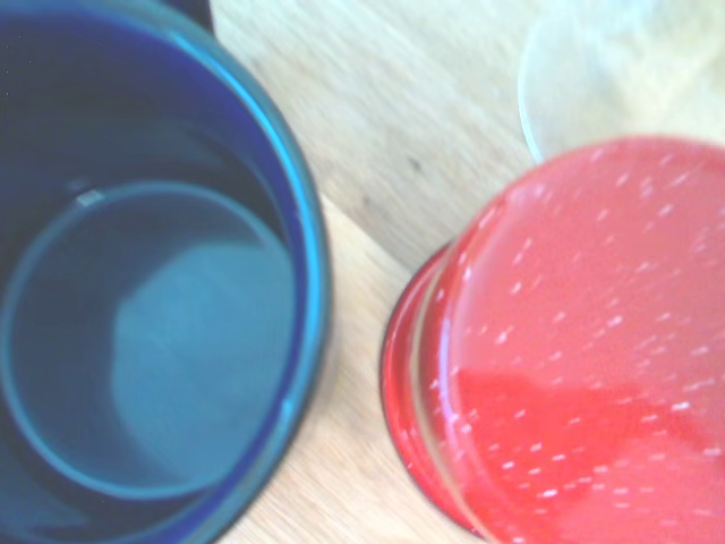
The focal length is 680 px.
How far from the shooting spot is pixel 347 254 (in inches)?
7.76

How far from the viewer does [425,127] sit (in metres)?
0.202

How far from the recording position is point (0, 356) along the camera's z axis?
186 millimetres

